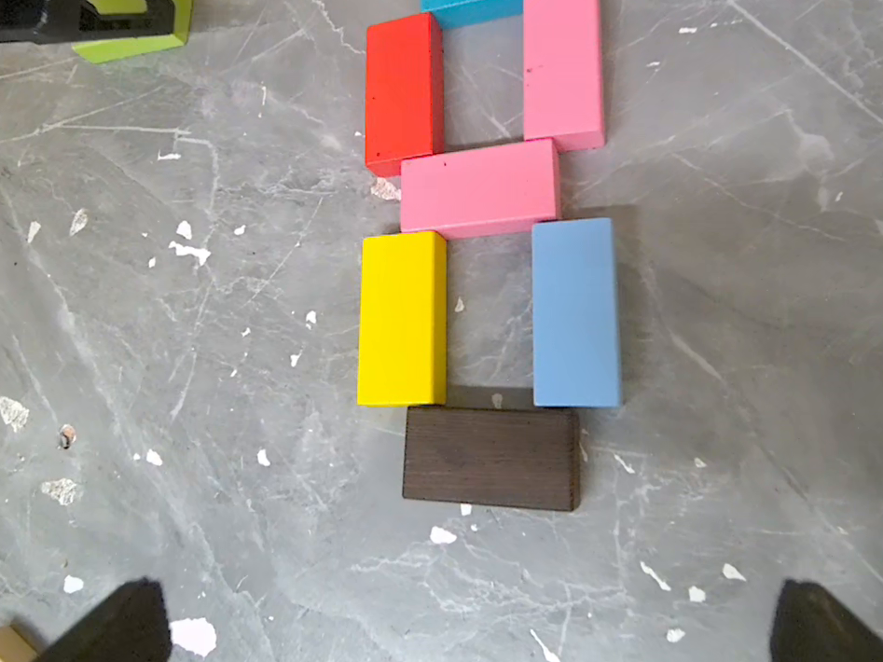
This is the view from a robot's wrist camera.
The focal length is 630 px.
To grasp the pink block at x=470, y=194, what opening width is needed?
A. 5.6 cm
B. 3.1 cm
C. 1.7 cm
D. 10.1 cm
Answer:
B. 3.1 cm
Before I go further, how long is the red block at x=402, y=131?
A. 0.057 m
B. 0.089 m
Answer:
A. 0.057 m
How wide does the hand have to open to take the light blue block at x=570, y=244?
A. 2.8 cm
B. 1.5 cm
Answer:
A. 2.8 cm
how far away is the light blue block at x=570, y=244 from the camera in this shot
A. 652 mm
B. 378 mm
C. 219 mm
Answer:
C. 219 mm
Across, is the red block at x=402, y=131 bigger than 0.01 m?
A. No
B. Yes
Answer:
B. Yes
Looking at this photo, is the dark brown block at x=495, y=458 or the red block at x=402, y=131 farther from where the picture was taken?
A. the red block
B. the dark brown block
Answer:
A. the red block
